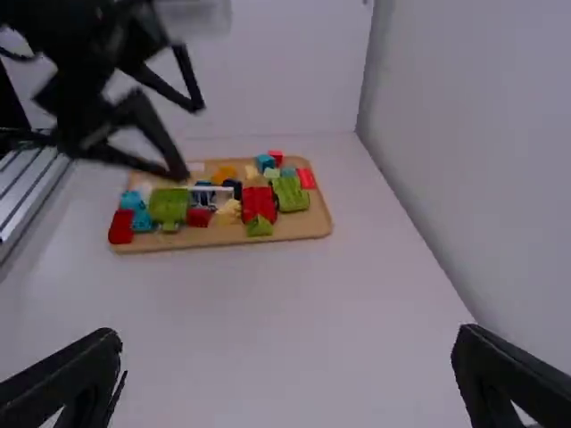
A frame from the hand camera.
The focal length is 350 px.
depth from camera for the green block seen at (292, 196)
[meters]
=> 0.653 meters.
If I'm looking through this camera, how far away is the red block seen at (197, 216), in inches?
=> 23.6 inches.
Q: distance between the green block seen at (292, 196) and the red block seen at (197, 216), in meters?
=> 0.175 meters.
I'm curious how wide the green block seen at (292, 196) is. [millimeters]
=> 55 millimeters.
